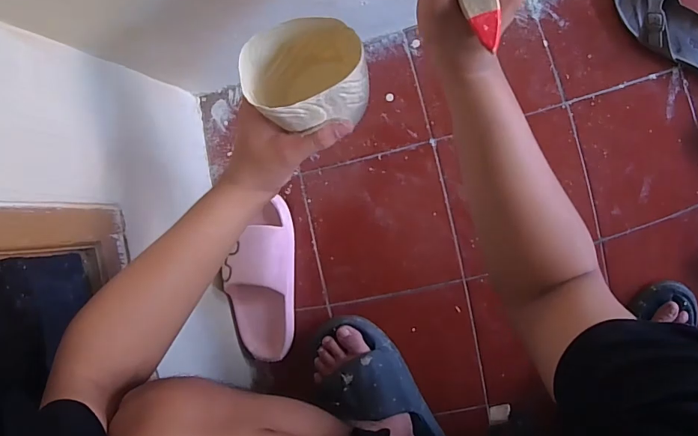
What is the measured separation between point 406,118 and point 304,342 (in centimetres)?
35.5

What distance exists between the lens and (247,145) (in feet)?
1.241

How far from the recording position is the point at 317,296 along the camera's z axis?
26.70 inches

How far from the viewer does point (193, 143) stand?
2.191ft

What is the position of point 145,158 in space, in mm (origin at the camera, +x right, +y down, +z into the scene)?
(-264, -70, 555)

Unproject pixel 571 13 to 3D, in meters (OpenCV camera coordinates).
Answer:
(0.328, -0.278, 0.560)

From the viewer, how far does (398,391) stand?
1.981 ft

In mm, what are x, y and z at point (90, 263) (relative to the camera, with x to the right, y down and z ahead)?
(-283, 63, 454)

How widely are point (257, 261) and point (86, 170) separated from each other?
266 mm

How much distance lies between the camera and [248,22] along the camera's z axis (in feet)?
1.711

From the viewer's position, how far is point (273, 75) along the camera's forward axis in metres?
0.389

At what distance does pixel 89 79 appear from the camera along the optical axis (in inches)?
17.86

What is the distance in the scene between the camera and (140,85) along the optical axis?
0.555 metres

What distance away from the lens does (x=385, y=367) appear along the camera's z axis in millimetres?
612
